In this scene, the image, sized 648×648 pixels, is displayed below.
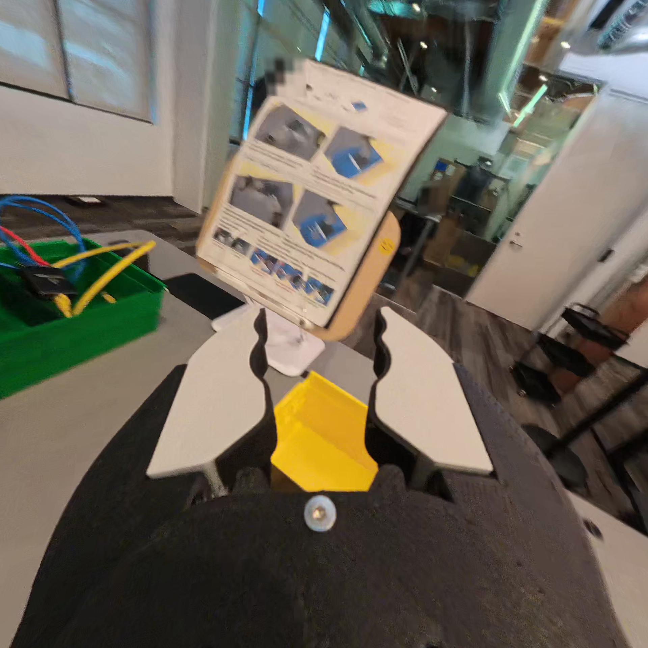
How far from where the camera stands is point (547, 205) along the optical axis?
307.7cm

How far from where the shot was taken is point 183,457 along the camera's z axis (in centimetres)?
6.4

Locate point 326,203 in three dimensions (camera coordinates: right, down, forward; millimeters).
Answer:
(4, -199, 448)

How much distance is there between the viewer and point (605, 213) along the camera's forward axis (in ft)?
9.558

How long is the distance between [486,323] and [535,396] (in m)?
1.298

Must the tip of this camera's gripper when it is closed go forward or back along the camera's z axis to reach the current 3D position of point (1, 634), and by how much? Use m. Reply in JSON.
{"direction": "forward", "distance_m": 0.071}

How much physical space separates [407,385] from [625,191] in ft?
14.190

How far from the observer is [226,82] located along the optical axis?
288.3cm

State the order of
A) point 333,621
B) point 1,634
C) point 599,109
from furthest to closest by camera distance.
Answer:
1. point 599,109
2. point 1,634
3. point 333,621

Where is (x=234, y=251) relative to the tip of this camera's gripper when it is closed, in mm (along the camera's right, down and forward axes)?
(-163, -125, 353)

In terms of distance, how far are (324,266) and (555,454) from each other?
6.550 feet

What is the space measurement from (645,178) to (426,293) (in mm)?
2301

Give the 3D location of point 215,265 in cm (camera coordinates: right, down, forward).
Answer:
(-20.3, -11.0, 50.6)

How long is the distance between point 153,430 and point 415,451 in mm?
66

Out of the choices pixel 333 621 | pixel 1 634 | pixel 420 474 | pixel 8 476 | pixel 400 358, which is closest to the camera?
pixel 333 621

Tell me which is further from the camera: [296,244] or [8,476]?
[296,244]

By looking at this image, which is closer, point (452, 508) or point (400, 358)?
point (452, 508)

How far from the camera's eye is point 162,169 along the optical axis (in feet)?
10.079

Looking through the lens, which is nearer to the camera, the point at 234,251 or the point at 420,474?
the point at 420,474

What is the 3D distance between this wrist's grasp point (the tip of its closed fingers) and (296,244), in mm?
350

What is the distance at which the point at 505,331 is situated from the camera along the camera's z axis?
3.303 meters

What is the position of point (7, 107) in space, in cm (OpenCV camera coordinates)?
(-223.5, -152.8, 191.8)

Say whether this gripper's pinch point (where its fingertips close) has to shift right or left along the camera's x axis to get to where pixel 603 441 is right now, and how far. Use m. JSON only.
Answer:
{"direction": "right", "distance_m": 2.087}

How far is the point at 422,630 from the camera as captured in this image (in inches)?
1.50

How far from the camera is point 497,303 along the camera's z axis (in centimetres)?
366.0

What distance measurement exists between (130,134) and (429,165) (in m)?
4.572

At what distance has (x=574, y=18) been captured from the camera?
1991 mm
